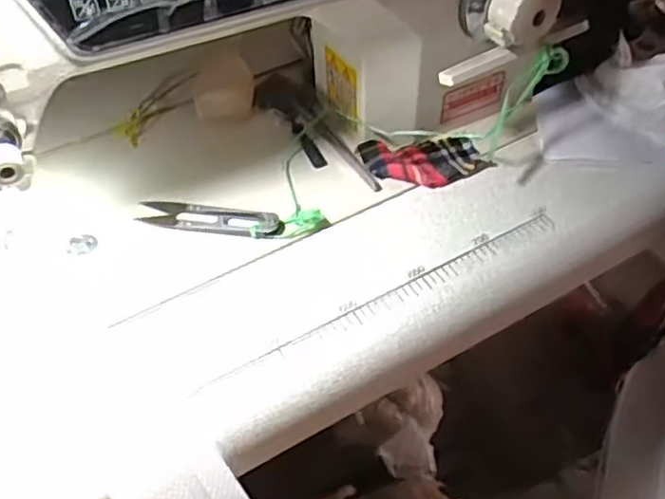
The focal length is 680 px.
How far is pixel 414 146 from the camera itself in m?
0.494

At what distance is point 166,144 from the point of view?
1.681 ft

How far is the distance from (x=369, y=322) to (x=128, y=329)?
150 millimetres

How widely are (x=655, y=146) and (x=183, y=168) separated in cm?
33.4

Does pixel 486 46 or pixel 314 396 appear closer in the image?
pixel 314 396

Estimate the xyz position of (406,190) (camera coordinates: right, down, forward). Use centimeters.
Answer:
(5.1, -4.1, 46.8)

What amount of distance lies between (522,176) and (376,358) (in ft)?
0.561

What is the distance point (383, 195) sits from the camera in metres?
0.466

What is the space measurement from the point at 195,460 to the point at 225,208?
17.8cm

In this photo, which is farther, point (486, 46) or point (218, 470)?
point (486, 46)

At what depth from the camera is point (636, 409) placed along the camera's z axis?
580mm

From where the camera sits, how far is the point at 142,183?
1.613 ft

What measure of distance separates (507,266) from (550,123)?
13.4 cm

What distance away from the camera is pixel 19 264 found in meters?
0.433

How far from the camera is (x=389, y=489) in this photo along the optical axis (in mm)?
544

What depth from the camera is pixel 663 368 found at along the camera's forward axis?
575 mm

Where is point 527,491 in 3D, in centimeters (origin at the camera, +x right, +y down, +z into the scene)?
(25.7, 31.9, 89.1)

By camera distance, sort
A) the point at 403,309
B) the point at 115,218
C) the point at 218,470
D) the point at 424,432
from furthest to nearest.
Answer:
the point at 424,432
the point at 115,218
the point at 403,309
the point at 218,470

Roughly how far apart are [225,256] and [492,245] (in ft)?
0.562

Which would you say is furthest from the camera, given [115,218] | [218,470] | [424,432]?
[424,432]

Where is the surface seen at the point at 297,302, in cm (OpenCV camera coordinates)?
(-2.1, 3.2, 41.8)

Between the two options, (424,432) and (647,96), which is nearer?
(647,96)

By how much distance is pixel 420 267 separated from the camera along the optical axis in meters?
0.424
